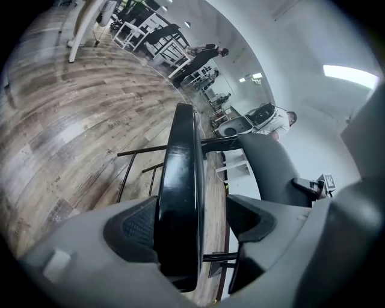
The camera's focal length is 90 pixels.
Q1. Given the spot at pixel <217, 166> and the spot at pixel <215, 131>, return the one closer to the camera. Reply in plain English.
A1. Between the spot at pixel <217, 166> and the spot at pixel <215, 131>, the one more in the foreground is the spot at pixel <217, 166>.

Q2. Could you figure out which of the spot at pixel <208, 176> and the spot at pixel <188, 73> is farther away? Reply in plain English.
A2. Between the spot at pixel <208, 176> and the spot at pixel <188, 73>, the more distant from the lens is the spot at pixel <188, 73>.

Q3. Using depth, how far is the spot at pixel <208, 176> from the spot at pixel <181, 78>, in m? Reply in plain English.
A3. Measured point to point, the spot at pixel <208, 176> and the spot at pixel <181, 78> are 2.58 m apart.

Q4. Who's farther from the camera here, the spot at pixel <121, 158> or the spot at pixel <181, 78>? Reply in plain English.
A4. Out of the spot at pixel <121, 158> and the spot at pixel <181, 78>, the one further from the camera is the spot at pixel <181, 78>.

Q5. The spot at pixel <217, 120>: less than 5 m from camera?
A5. Yes.

